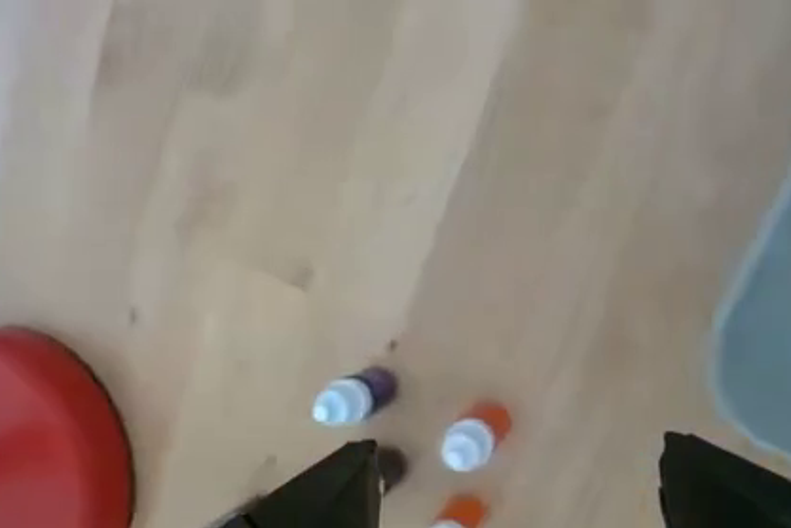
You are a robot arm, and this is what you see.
Hey, how wide's the orange-bodied vial @ 477,433? Use inches.
0.7 in
